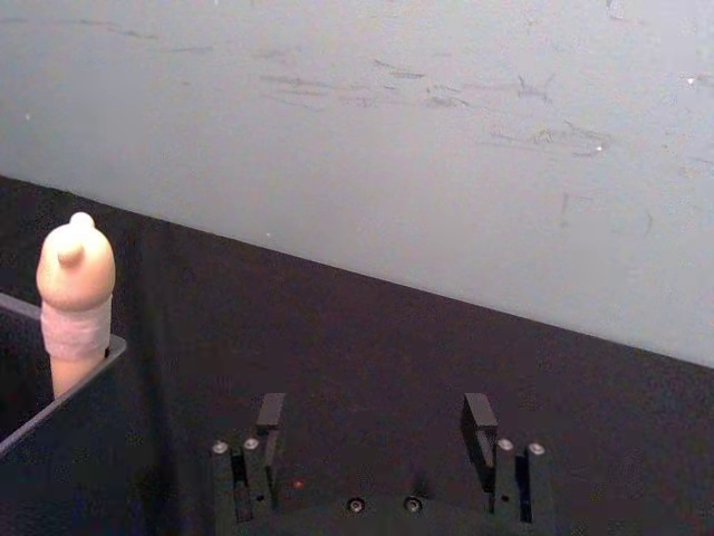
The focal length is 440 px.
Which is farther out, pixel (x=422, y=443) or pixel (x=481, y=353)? pixel (x=481, y=353)
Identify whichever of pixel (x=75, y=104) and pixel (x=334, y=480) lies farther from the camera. pixel (x=75, y=104)
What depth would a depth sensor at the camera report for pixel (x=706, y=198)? 12.3 inches
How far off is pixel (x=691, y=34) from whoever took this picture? 10.7 inches
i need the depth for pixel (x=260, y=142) 15.6 inches
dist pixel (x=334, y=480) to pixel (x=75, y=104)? 17.2 inches
